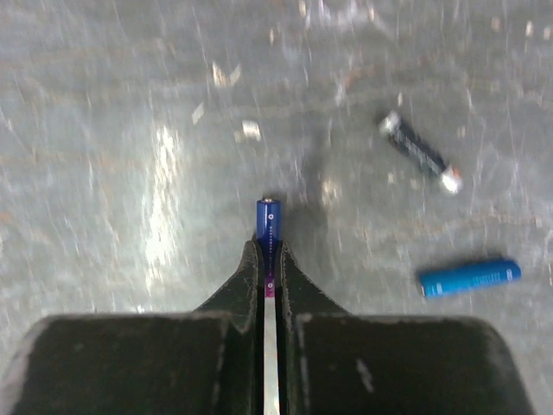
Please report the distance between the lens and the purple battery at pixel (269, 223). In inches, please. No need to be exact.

around 6 inches

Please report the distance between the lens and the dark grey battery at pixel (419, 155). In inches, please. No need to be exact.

around 5 inches

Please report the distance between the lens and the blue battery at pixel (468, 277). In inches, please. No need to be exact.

around 6 inches

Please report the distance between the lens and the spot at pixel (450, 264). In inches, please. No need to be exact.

around 6 inches

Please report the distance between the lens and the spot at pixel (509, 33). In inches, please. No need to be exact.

around 5 inches

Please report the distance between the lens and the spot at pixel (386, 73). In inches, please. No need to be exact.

around 5 inches

